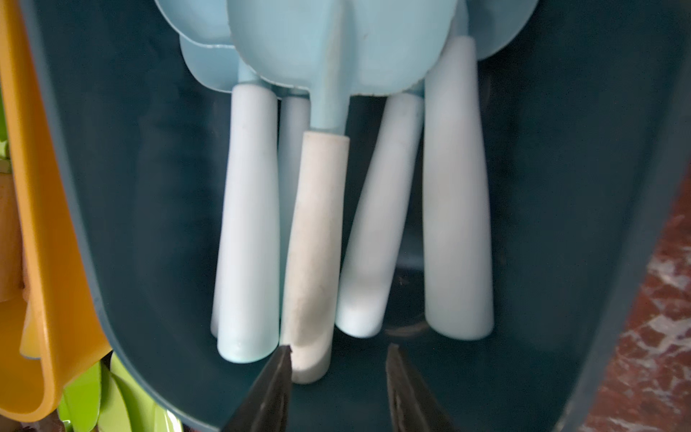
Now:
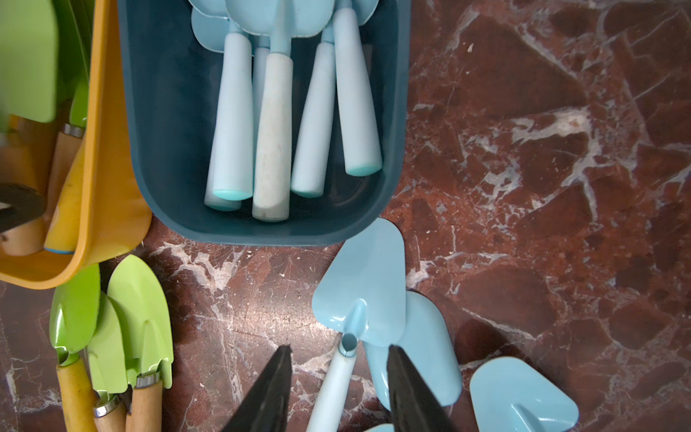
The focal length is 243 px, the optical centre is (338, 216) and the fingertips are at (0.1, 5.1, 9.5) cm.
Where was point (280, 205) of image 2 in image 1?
[320, 362]
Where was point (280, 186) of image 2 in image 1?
[320, 341]
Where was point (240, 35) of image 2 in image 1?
[256, 88]
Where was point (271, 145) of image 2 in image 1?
[309, 287]
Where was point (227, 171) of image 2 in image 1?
[237, 328]
